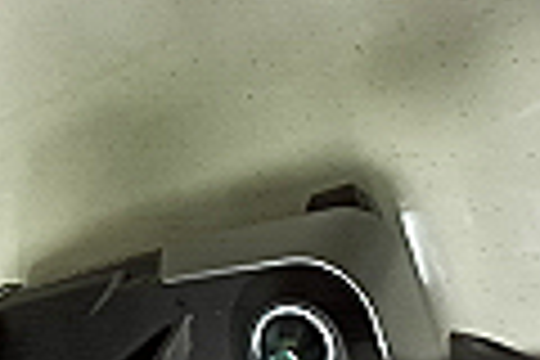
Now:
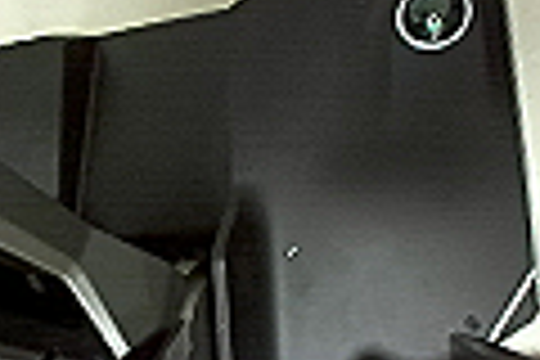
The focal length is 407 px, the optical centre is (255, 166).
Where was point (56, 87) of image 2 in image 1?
out of view
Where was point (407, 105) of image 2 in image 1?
out of view
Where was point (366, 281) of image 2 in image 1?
out of view
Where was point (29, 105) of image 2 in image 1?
out of view
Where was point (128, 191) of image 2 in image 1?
out of view
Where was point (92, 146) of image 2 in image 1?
out of view
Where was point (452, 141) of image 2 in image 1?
out of view
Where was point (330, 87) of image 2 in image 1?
out of view
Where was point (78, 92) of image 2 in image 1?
out of view
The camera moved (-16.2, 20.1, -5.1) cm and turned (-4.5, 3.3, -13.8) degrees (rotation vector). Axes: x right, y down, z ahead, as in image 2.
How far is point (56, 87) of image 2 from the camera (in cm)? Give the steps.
Match in image 1: out of view, so can't triangulate
Depth ≈ 43.5 cm
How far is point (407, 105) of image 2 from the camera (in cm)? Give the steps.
Match in image 1: out of view, so can't triangulate
Depth ≈ 32.0 cm
